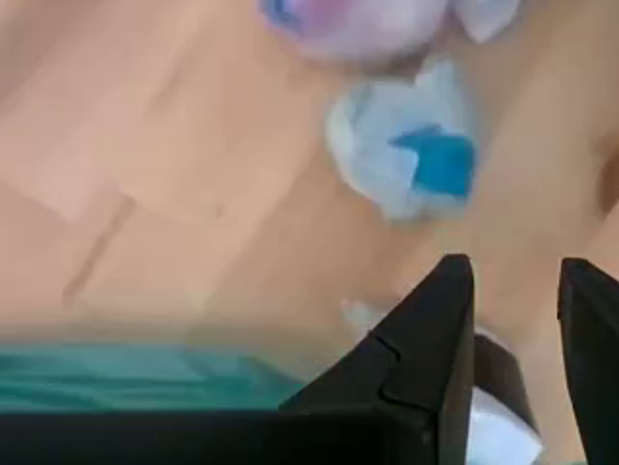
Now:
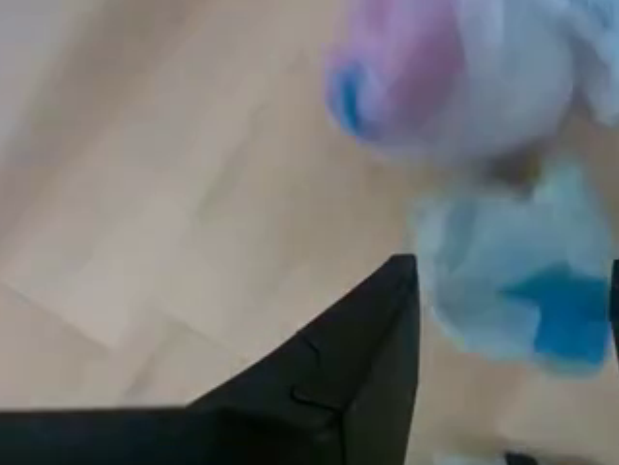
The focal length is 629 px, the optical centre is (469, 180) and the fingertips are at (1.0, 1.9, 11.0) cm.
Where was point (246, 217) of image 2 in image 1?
[192, 109]
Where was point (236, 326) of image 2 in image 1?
[182, 197]
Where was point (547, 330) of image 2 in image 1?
[423, 169]
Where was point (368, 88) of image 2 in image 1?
out of view
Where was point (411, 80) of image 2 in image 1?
out of view
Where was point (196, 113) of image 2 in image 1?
[151, 24]
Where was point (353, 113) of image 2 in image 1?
[280, 9]
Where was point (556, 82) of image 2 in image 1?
[434, 1]
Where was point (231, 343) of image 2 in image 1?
[175, 214]
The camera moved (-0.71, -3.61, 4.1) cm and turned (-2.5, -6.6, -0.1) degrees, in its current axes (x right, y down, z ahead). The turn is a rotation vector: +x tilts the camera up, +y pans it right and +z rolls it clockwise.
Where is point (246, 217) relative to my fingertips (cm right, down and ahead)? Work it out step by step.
In image 1: (192, 109)
Lens distortion: small
Without the rotation = (192, 109) rotated by (2.5, 6.6, 0.1) degrees = (274, 84)
Parallax in y = 84 − 217 = -133 px
Pixels from centre = 84 − 180 = -96 px
Depth = (focal length × move down − pixels from centre × move ahead) ÷ parallax = (629 × (-3.61) − (-96) × 4.1) ÷ (-133) = (-2270.69 − (-393.6)) ÷ (-133) = -1877.09 ÷ (-133) = 14.1 cm
Right of the camera = (x − centre x) × depth ÷ focal length = (246 − 469) × 14.1 ÷ 629 = -5.0 cm
Down from the camera = (y − centre y) × depth ÷ focal length = (217 − 180) × 14.1 ÷ 629 = 0.8 cm
Offset = (right, down, depth) − fingertips = (-5.0, 0.8, 14.1) − (1.0, 1.9, 11.0) = (-6.0, -1.1, 3.1) cm
If I closed now, would that point be between the fingertips? no
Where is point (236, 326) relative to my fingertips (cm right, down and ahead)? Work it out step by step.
In image 1: (182, 197)
Lens distortion: small
Without the rotation = (182, 197) rotated by (2.5, 6.6, 0.1) degrees = (266, 169)
Parallax in y = 169 − 326 = -157 px
Pixels from centre = 169 − 180 = -11 px
Depth = (focal length × move down − pixels from centre × move ahead) ÷ parallax = (629 × (-3.61) − (-11) × 4.1) ÷ (-157) = (-2270.69 − (-45.1)) ÷ (-157) = -2225.59 ÷ (-157) = 14.2 cm
Right of the camera = (x − centre x) × depth ÷ focal length = (236 − 469) × 14.2 ÷ 629 = -5.3 cm
Down from the camera = (y − centre y) × depth ÷ focal length = (326 − 180) × 14.2 ÷ 629 = 3.3 cm
Offset = (right, down, depth) − fingertips = (-5.3, 3.3, 14.2) − (1.0, 1.9, 11.0) = (-6.3, 1.4, 3.2) cm
If I closed now, would that point be between the fingertips? no
